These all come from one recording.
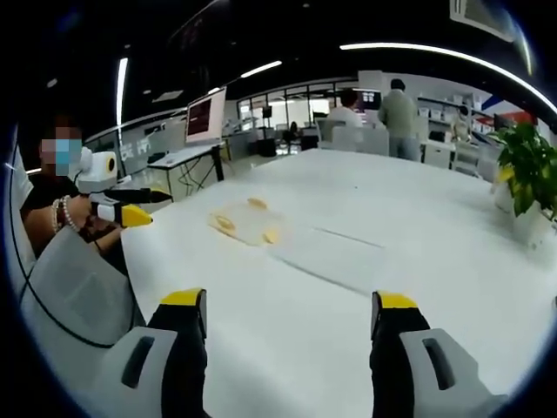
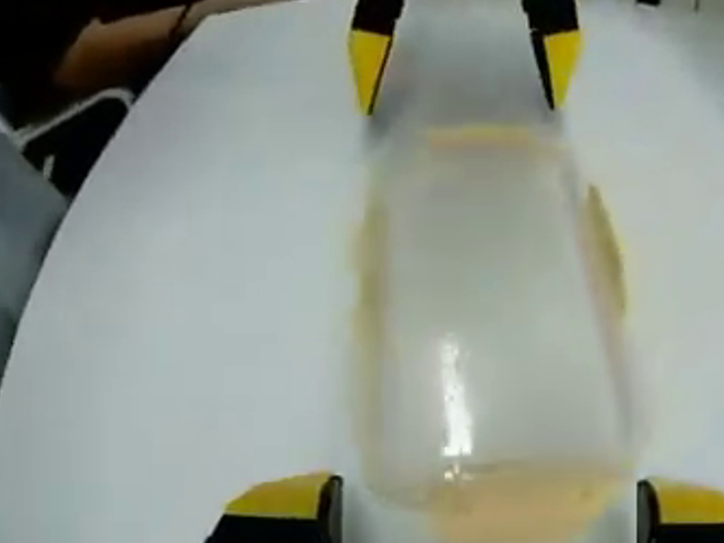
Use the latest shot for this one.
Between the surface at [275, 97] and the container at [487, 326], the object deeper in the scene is the surface at [275, 97].
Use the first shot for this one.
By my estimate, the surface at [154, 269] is 27.6 cm from the camera.
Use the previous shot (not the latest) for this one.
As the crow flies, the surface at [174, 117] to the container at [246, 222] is 629.1 cm.
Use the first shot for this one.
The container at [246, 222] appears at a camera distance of 40.3 cm.
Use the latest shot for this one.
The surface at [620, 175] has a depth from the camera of 21.8 cm.
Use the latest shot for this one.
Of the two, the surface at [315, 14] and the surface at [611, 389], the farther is the surface at [315, 14].
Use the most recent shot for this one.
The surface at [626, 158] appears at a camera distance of 22.5 cm.
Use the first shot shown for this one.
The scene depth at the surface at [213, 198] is 56.4 cm.
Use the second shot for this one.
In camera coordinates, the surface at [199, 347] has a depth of 19.9 cm.
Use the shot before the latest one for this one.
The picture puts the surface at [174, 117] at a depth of 460.9 cm.
